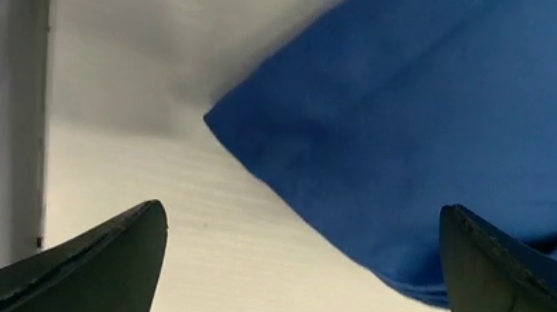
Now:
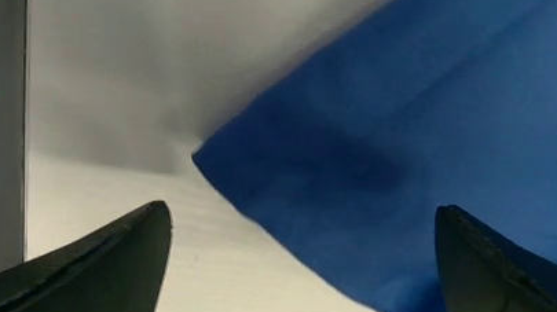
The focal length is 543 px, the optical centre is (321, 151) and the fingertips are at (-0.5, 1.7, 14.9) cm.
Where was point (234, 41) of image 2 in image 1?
[239, 14]
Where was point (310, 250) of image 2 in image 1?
[315, 213]
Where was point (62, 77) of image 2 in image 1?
[83, 49]
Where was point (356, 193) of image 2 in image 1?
[358, 156]
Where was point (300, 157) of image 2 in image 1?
[305, 120]
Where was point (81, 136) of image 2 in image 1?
[100, 104]
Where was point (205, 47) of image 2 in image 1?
[214, 16]
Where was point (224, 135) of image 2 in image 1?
[233, 99]
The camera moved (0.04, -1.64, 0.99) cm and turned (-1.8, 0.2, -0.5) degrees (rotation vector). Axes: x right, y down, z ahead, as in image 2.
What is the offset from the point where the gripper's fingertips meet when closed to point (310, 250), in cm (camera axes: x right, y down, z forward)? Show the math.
Same point in image 1: (315, 213)
Lens distortion: small
With the camera's turn undone = (315, 213) rotated by (1.8, -0.2, 0.5) degrees = (313, 196)
Disparity in y = 196 - 250 = -54 px
Pixels from centre = 196 - 151 = 45 px
Depth = (focal length * move down - pixels from centre * move ahead) / disparity = (543 * (-1.64) - 45 * 0.99) / (-54) = (-890.52 - 44.55) / (-54) = -935.07 / (-54) = 17.3 cm
Right of the camera = (x - centre x) * depth / focal length = (310 - 321) * 17.3 / 543 = -0.4 cm
Down from the camera = (y - centre y) * depth / focal length = (250 - 151) * 17.3 / 543 = 3.2 cm
Offset = (right, down, depth) - fingertips = (-0.4, 3.2, 17.3) - (-0.5, 1.7, 14.9) = (0.1, 1.5, 2.4) cm
Between the fingers? no
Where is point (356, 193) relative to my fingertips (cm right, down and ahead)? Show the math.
Same point in image 1: (358, 156)
Lens distortion: small
With the camera's turn undone = (358, 156) rotated by (1.8, -0.2, 0.5) degrees = (356, 139)
Disparity in y = 139 - 193 = -54 px
Pixels from centre = 139 - 151 = -12 px
Depth = (focal length * move down - pixels from centre * move ahead) / disparity = (543 * (-1.64) - (-12) * 0.99) / (-54) = (-890.52 - (-11.88)) / (-54) = -878.64 / (-54) = 16.3 cm
Right of the camera = (x - centre x) * depth / focal length = (356 - 321) * 16.3 / 543 = 1.1 cm
Down from the camera = (y - centre y) * depth / focal length = (193 - 151) * 16.3 / 543 = 1.3 cm
Offset = (right, down, depth) - fingertips = (1.1, 1.3, 16.3) - (-0.5, 1.7, 14.9) = (1.6, -0.4, 1.4) cm
Between the fingers? maybe
